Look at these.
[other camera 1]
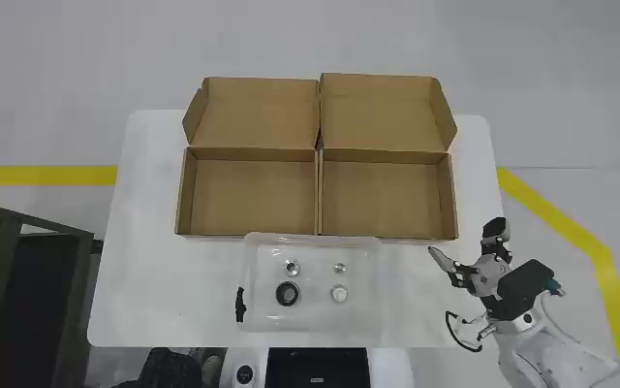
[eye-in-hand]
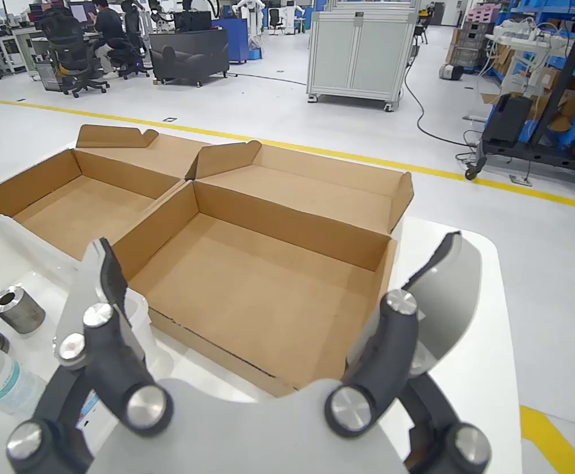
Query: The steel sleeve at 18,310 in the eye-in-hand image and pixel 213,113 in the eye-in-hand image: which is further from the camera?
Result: pixel 213,113 in the eye-in-hand image
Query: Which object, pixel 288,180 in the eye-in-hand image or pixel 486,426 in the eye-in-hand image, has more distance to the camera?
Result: pixel 288,180 in the eye-in-hand image
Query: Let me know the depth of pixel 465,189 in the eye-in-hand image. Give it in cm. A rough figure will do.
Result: 169
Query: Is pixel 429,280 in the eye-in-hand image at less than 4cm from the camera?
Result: No
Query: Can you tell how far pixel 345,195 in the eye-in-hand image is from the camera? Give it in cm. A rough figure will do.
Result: 51
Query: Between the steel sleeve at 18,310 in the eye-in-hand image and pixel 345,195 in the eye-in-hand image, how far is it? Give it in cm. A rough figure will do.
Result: 51
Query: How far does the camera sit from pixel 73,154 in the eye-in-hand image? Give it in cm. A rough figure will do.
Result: 53
